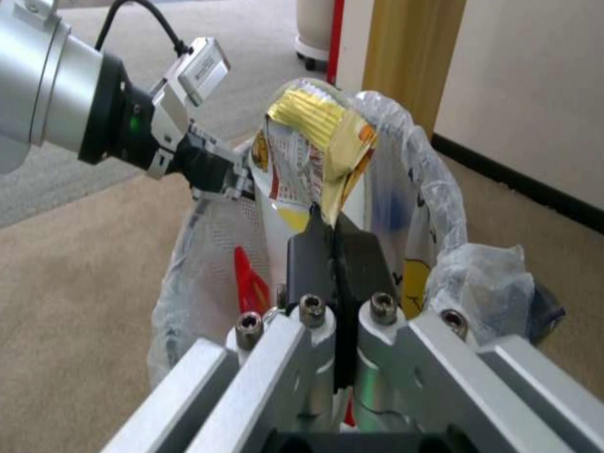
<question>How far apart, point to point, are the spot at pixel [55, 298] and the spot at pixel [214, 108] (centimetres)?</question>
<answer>86.7</answer>
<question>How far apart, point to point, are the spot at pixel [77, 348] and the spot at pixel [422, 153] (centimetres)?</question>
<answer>66.9</answer>
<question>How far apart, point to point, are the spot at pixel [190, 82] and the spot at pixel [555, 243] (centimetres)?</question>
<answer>106.4</answer>
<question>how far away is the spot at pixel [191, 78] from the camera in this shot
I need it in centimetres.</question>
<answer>24.9</answer>
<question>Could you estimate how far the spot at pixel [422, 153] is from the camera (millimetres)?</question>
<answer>235</answer>
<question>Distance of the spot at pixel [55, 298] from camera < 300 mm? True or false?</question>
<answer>False</answer>
